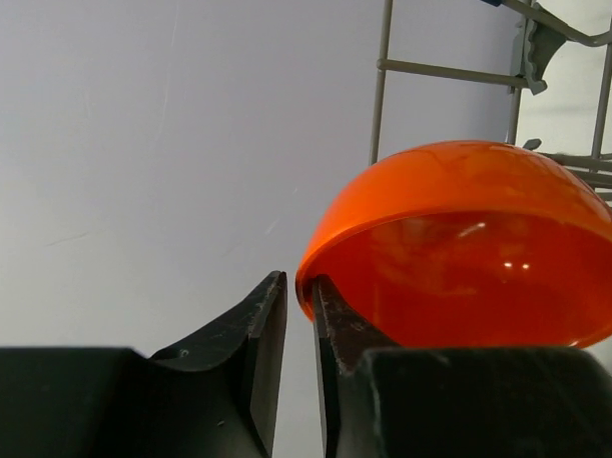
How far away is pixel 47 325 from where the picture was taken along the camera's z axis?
0.403 metres

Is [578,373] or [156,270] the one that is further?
[156,270]

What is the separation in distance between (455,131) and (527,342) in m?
0.262

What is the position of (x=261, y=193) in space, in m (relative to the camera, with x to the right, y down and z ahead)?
(-0.042, -0.034, 0.378)

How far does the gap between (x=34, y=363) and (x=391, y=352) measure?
0.031 metres

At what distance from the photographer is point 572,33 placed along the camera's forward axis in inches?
8.41

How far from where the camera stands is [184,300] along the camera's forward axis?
405 millimetres

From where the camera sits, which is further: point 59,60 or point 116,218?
point 116,218

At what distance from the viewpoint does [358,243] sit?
0.570 ft

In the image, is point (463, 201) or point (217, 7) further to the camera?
point (217, 7)

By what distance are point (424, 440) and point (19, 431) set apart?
0.032 meters

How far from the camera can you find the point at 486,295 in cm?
17.1

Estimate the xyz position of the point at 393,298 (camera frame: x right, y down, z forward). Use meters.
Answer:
(0.041, 0.032, 0.182)

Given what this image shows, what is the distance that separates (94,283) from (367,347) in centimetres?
38.9

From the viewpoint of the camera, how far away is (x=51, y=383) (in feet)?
0.107

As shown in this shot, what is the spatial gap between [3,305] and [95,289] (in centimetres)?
9.4

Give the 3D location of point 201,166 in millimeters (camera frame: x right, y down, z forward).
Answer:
(-97, -58, 367)

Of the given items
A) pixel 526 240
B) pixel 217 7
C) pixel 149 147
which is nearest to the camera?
pixel 526 240

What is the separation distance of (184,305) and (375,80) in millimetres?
290

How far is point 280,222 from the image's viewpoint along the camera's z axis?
15.26 inches

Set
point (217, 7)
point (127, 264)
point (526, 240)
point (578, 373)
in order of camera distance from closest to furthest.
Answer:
point (578, 373) < point (526, 240) < point (217, 7) < point (127, 264)

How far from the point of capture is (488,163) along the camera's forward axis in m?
0.107

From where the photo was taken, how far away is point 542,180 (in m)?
0.103
